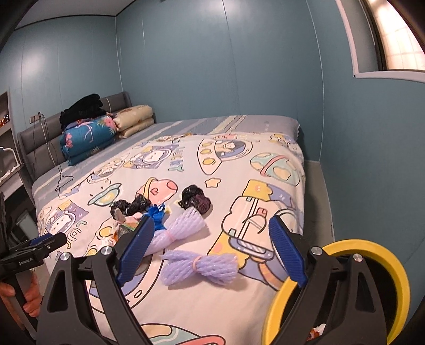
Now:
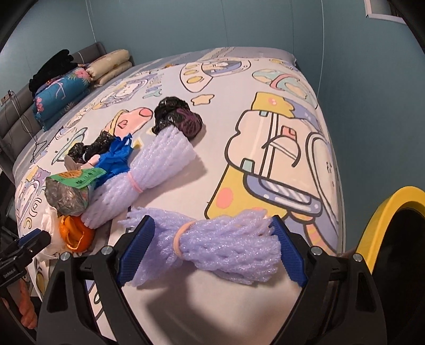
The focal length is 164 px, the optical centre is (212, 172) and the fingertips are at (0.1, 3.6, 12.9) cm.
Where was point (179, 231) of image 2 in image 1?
[195, 259]
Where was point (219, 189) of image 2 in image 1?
[215, 243]
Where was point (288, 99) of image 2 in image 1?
[270, 184]
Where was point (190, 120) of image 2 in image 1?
[203, 203]
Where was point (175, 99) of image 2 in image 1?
[195, 187]
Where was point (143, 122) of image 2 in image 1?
[171, 194]
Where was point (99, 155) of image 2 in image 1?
[141, 213]
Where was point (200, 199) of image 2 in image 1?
[205, 247]
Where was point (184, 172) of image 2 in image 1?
[198, 233]
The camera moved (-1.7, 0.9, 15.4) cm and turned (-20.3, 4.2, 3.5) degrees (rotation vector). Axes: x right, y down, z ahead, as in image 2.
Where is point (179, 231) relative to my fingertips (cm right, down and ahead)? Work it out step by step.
Match in image 1: (195, 259)
Lens distortion: too large to triangulate
Estimated depth ~ 10.9 cm
Right of the camera ~ -2.4 cm
Down from the camera ~ 4.2 cm
From the fingertips = (right, down, depth) - fingertips = (-2.4, 4.2, 10.9) - (0.1, 3.6, 12.9) = (-2.5, 0.6, -2.0) cm
Between the fingers? maybe
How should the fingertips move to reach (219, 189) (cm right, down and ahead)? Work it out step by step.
Match in image 1: (215, 243)
Lens distortion: too large to triangulate
Estimated depth ~ 15.5 cm
Right of the camera = (x - centre x) * depth / focal length = (219 - 212) * 15.5 / 164 = 0.7 cm
Down from the camera = (y - centre y) * depth / focal length = (189 - 172) * 15.5 / 164 = 1.6 cm
From the fingertips = (right, down, depth) - fingertips = (0.7, 1.6, 15.5) - (0.1, 3.6, 12.9) = (0.6, -2.0, 2.6) cm
Between the fingers? no
